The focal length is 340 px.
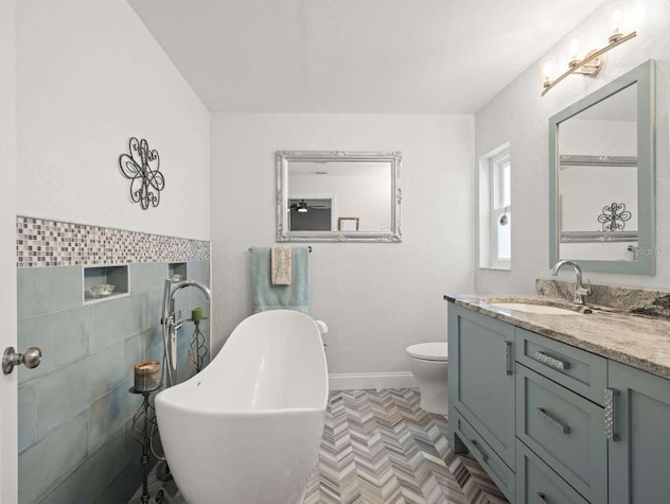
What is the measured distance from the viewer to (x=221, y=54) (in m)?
2.05

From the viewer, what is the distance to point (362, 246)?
2.92 meters

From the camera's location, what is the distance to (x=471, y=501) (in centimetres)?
157

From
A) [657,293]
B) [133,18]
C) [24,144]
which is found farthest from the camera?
[133,18]

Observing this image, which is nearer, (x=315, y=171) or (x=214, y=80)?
(x=214, y=80)

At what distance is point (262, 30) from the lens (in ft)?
6.00

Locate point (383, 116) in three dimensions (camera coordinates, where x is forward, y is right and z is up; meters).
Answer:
(2.92, 0.41, 1.16)

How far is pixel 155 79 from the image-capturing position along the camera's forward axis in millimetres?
1894

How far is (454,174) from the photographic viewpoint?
2.95 m

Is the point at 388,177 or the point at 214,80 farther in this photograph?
the point at 388,177

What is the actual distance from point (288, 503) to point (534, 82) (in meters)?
2.59

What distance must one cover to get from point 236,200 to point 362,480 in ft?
7.18

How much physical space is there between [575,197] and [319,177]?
6.04ft

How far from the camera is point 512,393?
134cm

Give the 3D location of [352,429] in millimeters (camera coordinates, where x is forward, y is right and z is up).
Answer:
(2254, 116, -1165)

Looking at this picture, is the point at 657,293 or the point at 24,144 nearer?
the point at 24,144

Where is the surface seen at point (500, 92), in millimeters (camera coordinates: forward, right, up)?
(2531, 1234, 1183)

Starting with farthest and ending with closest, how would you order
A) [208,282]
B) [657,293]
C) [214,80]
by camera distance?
[208,282]
[214,80]
[657,293]

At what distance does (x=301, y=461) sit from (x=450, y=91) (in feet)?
8.31

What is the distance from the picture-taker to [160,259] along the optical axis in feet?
6.28

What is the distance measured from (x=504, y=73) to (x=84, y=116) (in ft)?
7.89

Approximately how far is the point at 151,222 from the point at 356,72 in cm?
158

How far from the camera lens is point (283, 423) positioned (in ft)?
3.57
